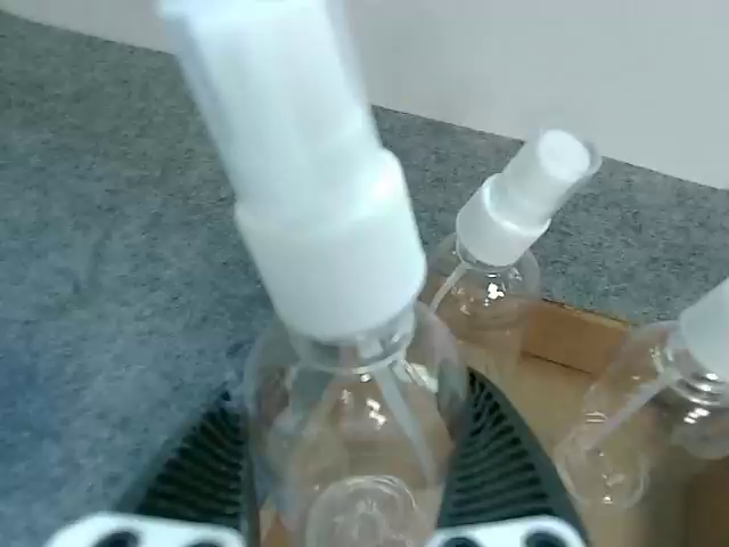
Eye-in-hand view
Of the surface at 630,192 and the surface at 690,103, the surface at 630,192 is lower.
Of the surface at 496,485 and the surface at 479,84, the surface at 479,84 is lower.
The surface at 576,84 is 44 mm above the table.
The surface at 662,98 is 46 mm above the table.
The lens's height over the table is 229 mm.
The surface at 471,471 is 135 mm above the table.
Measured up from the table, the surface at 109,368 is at 0 mm.
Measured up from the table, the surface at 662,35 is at 78 mm.
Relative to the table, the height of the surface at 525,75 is 43 mm.
